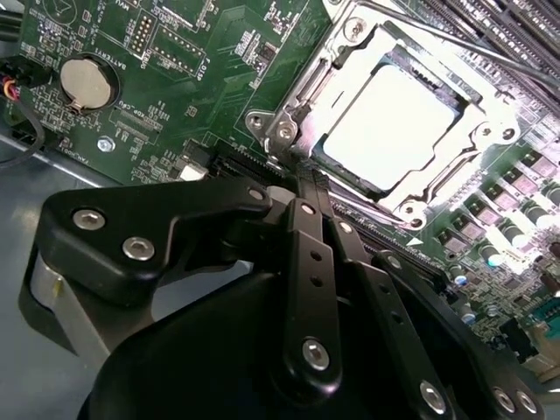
<question>Could you estimate how far the spot at pixel (226, 165) is from the camera, in centimeters?</question>
<answer>15.6 centimeters.</answer>
<question>What's the distance to the spot at pixel (312, 247) from the camera position, in centimeters?</question>
<answer>It's 9.4 centimeters away.</answer>
<question>What's the distance from my viewpoint to the spot at pixel (66, 123), in centimeters?</question>
<answer>15.3 centimeters from the camera.</answer>
<question>Which has the larger distance to the camera, the spot at pixel (353, 65) or the spot at pixel (116, 276)?</question>
<answer>The more distant is the spot at pixel (353, 65).</answer>
<question>The spot at pixel (353, 65) to the spot at pixel (226, 165), how far, in centimeters?</question>
<answer>Looks like 6.7 centimeters.</answer>
